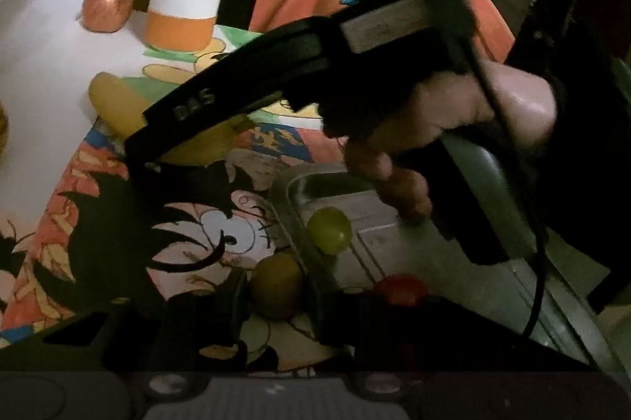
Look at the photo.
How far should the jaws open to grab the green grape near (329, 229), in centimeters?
approximately 2.4 centimeters
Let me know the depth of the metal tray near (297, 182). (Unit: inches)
approximately 9.2 inches
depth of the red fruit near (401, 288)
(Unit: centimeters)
approximately 16.7 centimeters
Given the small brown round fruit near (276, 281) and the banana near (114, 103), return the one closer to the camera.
the small brown round fruit
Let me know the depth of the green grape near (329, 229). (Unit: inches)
approximately 7.7 inches
